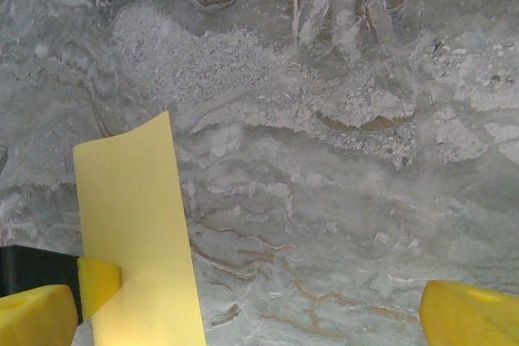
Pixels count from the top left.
| depth reading for the paper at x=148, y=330 | 0.223 m |
| Cam-frame TCP up/down to face the paper | down |
| lateral correction for the paper | left |
